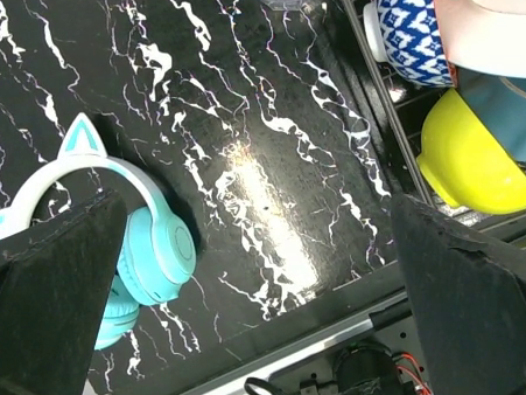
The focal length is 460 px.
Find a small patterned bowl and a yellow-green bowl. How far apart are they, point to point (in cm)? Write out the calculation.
Small patterned bowl: pixel (401, 32), depth ≈ 32.3 cm
Yellow-green bowl: pixel (469, 170), depth ≈ 32.8 cm
Difference in the image plane ≈ 11.1 cm
Depth difference = 32.8 − 32.3 = 0.5 cm
Straight-line distance = √(difference in the image plane² + depth difference²) = √(11.1² + 0.5²) = 11.1 cm
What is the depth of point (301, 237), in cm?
46.3
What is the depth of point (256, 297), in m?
0.47
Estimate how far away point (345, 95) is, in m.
0.45
